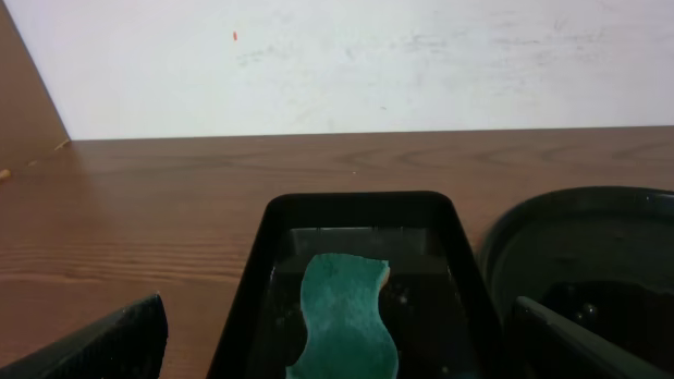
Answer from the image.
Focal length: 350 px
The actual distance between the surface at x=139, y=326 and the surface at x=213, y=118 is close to 0.581 metres.
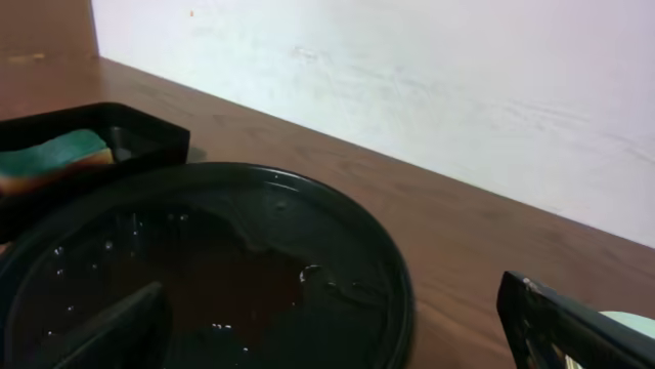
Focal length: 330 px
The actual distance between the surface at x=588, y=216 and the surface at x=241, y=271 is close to 0.540 metres.
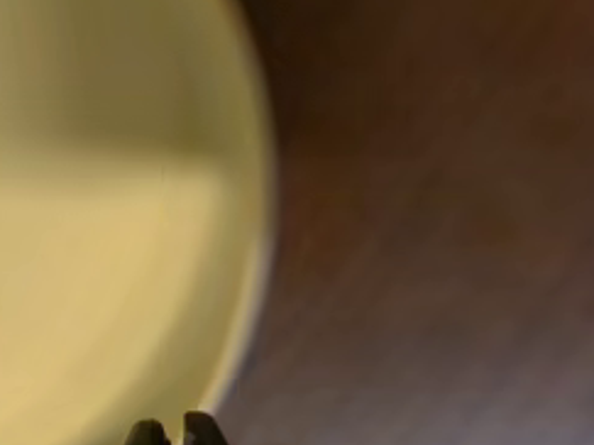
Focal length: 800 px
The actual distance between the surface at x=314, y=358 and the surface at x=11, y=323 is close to 0.070 metres.
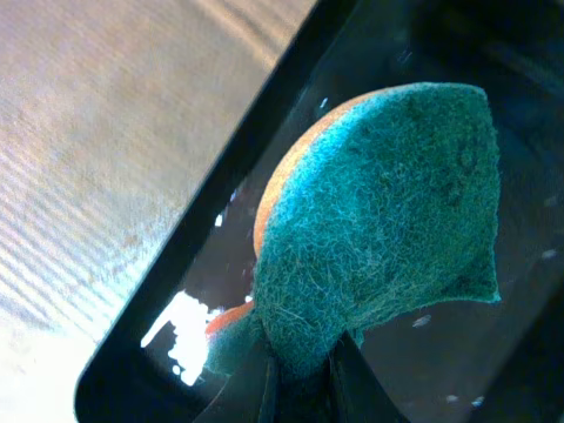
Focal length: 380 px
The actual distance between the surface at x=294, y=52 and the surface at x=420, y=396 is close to 0.186 metres.
